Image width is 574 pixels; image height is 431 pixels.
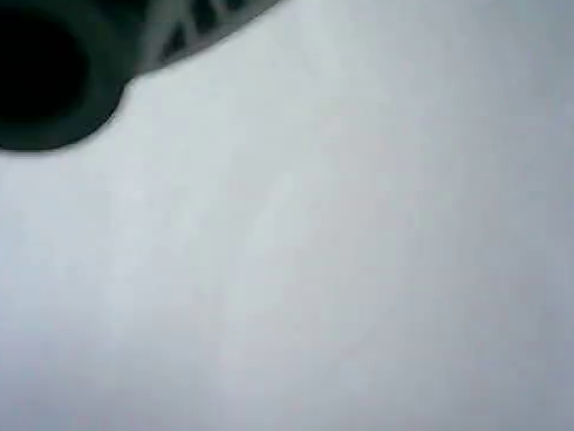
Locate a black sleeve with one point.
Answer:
(7, 65)

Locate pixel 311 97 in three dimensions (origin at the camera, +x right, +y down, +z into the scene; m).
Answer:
(0.008, -0.039, 0.179)

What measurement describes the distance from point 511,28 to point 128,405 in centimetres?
20.2

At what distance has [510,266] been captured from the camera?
20.2cm

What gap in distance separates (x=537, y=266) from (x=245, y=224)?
0.109m

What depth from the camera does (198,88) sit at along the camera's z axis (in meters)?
0.178

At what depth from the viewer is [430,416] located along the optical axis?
22.5cm

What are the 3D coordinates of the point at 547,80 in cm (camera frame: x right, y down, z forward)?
(8.4, -4.4, 17.9)

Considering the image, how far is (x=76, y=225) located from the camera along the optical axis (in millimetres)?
194

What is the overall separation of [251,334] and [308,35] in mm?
114

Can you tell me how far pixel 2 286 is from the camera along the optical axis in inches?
7.97

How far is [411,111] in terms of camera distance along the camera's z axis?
0.182 meters

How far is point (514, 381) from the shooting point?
22.0 cm

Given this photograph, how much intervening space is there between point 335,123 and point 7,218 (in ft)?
0.410

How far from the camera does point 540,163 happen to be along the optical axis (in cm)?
18.9
